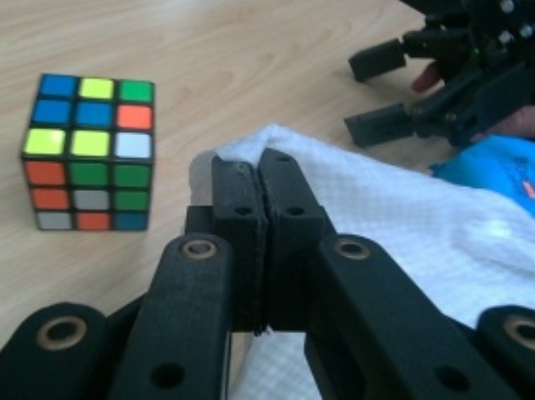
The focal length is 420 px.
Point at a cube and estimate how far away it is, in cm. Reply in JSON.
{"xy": [87, 145], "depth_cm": 17.9}
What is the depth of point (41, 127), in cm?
18.1
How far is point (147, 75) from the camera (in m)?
0.31
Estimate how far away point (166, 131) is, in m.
0.27
